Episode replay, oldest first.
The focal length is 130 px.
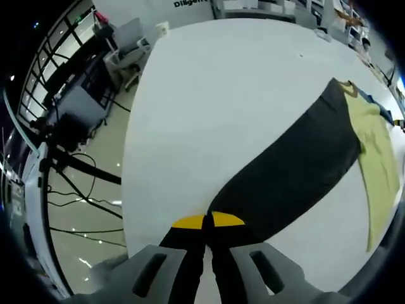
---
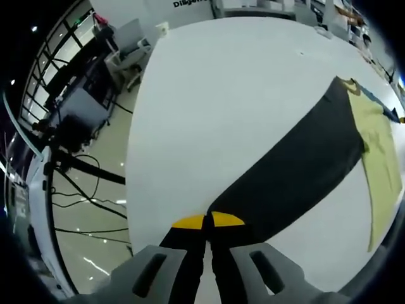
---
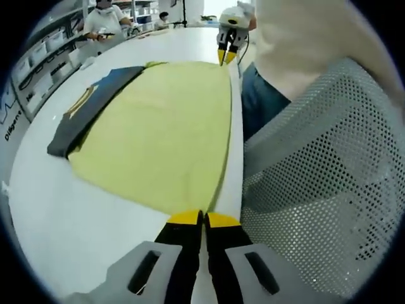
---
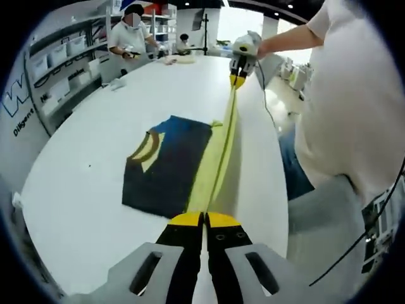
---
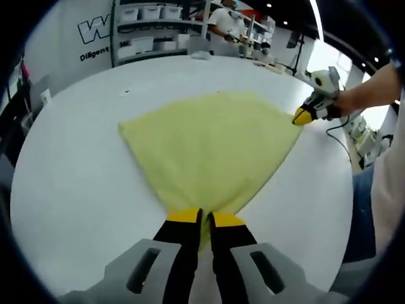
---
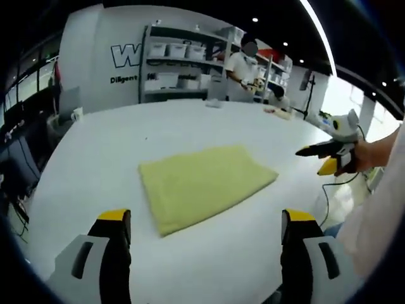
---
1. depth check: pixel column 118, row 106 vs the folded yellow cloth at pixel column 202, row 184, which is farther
Pixel column 118, row 106
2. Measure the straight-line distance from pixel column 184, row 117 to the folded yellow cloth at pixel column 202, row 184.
50.0 centimetres
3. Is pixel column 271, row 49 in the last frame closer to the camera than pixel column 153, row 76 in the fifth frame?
No
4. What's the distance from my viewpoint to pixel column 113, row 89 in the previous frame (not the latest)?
31.2 centimetres
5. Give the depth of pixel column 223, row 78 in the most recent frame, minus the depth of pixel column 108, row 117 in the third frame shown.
207.2 centimetres
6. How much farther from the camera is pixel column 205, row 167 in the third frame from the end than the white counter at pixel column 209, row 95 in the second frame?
10.5 centimetres
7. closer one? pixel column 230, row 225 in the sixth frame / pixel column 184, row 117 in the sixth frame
Pixel column 230, row 225 in the sixth frame
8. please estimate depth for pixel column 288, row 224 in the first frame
12.2 centimetres
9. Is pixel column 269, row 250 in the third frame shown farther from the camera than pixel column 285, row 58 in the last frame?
No
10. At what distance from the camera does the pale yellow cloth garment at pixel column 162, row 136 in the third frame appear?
17.2 centimetres
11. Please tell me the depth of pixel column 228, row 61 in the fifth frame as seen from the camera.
83.5 centimetres
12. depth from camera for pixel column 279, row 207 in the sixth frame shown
28.2 centimetres
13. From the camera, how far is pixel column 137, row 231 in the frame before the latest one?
10.0 centimetres
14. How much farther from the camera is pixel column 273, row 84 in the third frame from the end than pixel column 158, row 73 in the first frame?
306.3 centimetres
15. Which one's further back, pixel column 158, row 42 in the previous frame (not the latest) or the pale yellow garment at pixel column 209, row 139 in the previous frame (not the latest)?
Pixel column 158, row 42 in the previous frame (not the latest)
